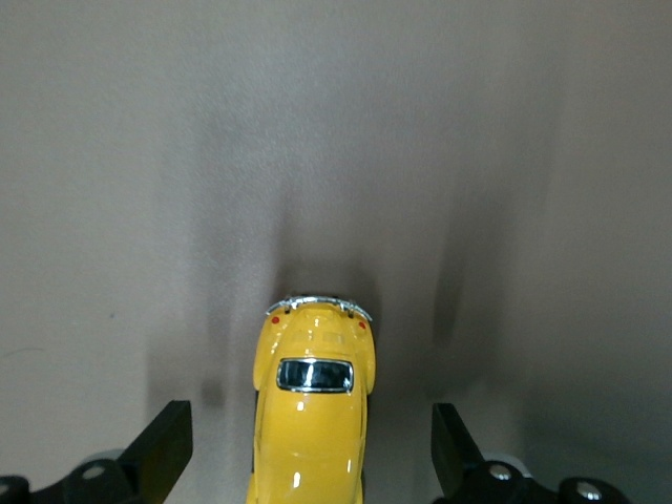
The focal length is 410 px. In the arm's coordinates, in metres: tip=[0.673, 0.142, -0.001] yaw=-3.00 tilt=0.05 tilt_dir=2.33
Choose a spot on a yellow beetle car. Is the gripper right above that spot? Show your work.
Yellow beetle car: pixel (313, 378)
Spot straight below the gripper: (313, 410)
Offset right in the image: about 0.002 m
Offset up in the image: about 0.028 m
Image right, in the arm's axes = (cos(yaw), sin(yaw)) = (cos(-3.00), sin(-3.00)) = (-0.990, -0.141)
Image up, in the arm's axes = (-sin(yaw), cos(yaw)) = (0.141, -0.990)
Move = offset right * image right + offset up * image up = 0.002 * (-0.990, -0.141) + 0.028 * (0.141, -0.990) = (0.002, -0.028) m
Goal = tip + move = (0.673, 0.142) + (0.002, -0.028) = (0.675, 0.114) m
Length of the move = sqrt(0.002^2 + (-0.028)^2) = 0.028 m
Lined up (within 0.02 m)? 0.028 >= 0.02, so no
